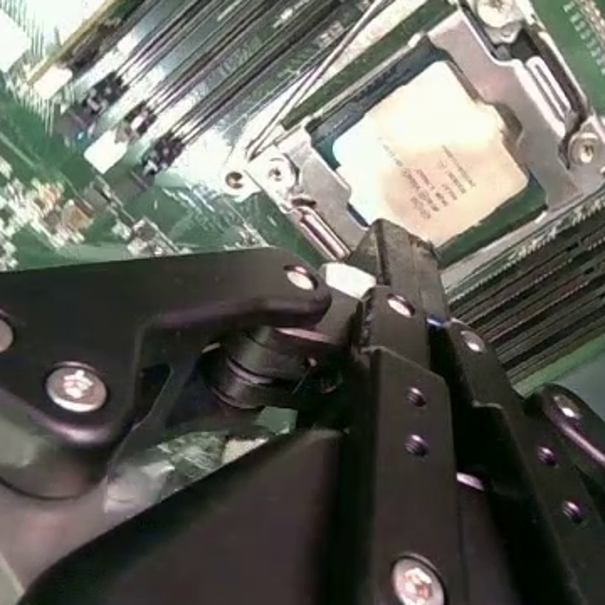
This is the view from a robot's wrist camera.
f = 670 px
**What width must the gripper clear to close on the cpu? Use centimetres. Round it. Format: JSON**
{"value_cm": 5}

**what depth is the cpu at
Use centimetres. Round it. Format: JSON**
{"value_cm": 18}

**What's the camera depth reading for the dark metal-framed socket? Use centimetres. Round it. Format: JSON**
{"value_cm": 17}

